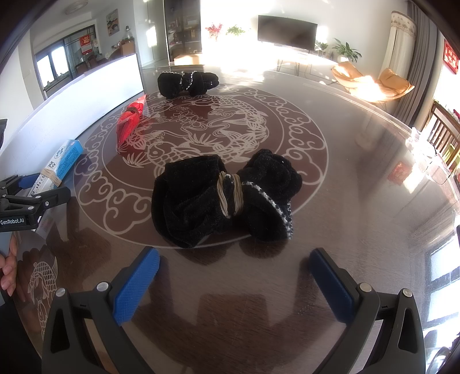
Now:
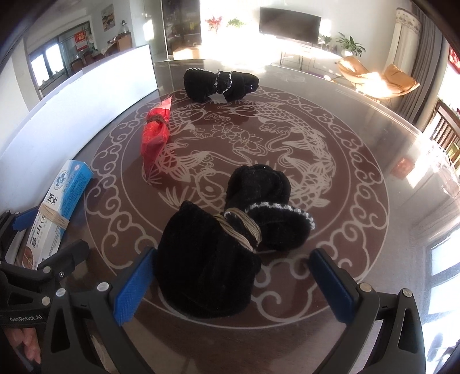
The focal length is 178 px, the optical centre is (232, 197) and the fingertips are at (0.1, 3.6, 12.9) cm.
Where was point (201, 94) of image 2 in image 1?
[170, 91]
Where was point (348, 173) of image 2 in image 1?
[280, 141]
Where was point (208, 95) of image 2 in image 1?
[176, 93]
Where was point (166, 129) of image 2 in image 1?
[137, 117]
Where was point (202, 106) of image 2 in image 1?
[171, 101]
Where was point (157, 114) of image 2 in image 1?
[133, 107]
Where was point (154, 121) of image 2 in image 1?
[129, 111]
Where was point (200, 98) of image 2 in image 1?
[170, 95]
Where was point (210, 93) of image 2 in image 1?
[178, 90]
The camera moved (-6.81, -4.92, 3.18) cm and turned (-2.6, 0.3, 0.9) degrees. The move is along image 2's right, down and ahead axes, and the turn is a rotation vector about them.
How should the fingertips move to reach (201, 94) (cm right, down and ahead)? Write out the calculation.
Same point in image 1: (170, 91)
Lens distortion: too large to triangulate
Depth by eye: about 21.1 cm
Right of the camera: about -4.2 cm
Down from the camera: about -14.1 cm
From the fingertips = (right, down, depth) - fingertips = (-4.2, -14.1, 21.1) - (0.1, 3.6, 12.9) = (-4.3, -17.7, 8.2) cm
Between the fingers? no
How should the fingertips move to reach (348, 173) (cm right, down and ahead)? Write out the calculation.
Same point in image 1: (280, 141)
Lens distortion: too large to triangulate
Depth by eye: about 15.5 cm
Right of the camera: about 12.1 cm
Down from the camera: about -2.4 cm
From the fingertips = (right, down, depth) - fingertips = (12.1, -2.4, 15.5) - (0.1, 3.6, 12.9) = (12.0, -6.0, 2.6) cm
Between the fingers? no
